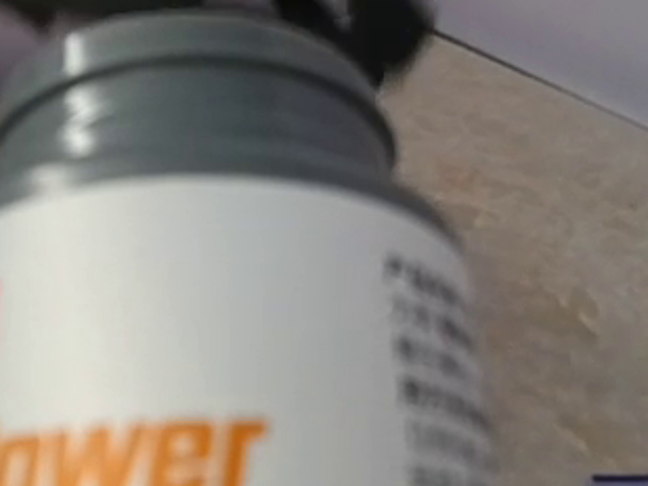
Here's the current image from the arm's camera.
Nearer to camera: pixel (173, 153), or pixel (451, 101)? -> Going with pixel (173, 153).
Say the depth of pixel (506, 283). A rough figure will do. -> Around 59 cm.
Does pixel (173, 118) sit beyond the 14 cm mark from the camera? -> no
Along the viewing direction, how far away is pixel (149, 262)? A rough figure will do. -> Looks like 7 cm.
